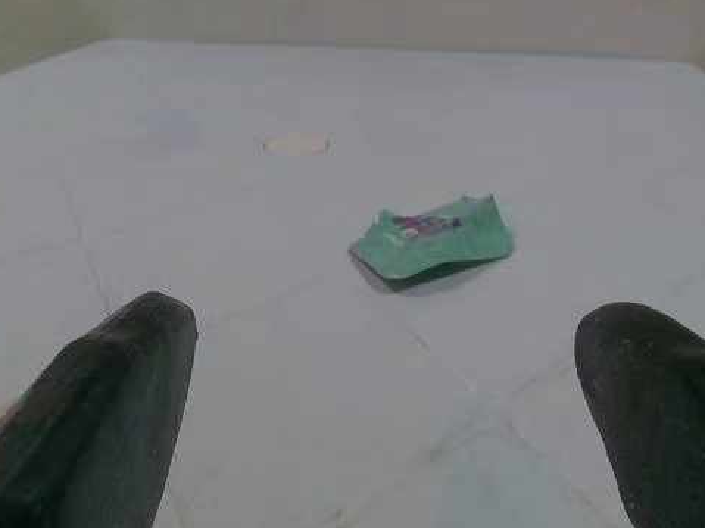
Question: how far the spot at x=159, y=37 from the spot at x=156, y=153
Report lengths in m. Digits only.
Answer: 0.532

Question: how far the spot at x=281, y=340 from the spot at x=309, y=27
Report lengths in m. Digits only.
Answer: 0.723

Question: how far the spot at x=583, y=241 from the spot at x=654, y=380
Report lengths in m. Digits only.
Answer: 0.251

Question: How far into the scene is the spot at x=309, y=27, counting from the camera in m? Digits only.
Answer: 0.861

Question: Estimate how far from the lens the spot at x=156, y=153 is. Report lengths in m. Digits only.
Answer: 0.429

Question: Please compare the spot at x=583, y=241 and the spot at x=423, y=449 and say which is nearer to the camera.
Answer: spot at x=423, y=449

